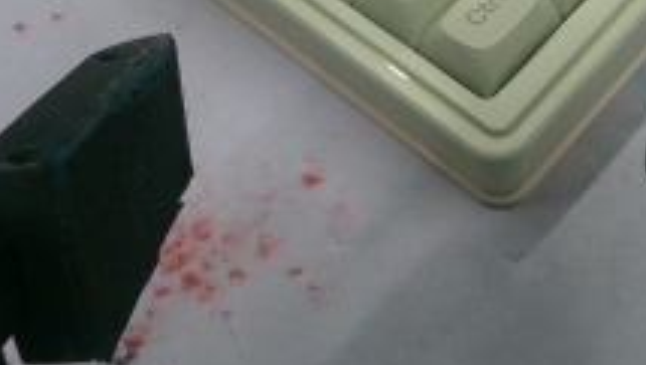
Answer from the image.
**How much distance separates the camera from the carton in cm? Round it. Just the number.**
Not in the image

**Point to the Ctrl key.**
(487, 13)

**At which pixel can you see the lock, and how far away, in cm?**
Can't see any lock

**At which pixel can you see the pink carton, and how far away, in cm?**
No pink carton in this image

